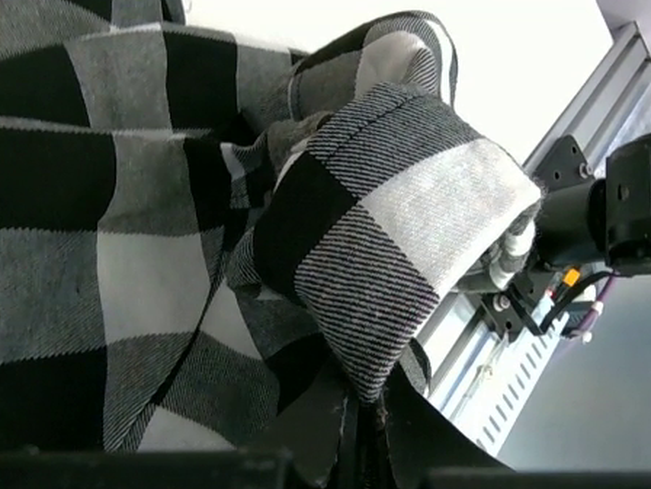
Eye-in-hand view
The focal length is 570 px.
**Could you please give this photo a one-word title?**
Plaid

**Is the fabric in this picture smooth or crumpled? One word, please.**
Crumpled

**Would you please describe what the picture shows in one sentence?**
A robot's gripper is at a piece of black, grey and white checked fabric, with metal rails and black machine parts with cables in the background.

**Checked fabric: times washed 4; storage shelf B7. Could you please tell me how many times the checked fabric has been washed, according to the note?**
4 times

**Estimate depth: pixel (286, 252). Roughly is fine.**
12 cm

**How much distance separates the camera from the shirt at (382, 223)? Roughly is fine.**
11 cm

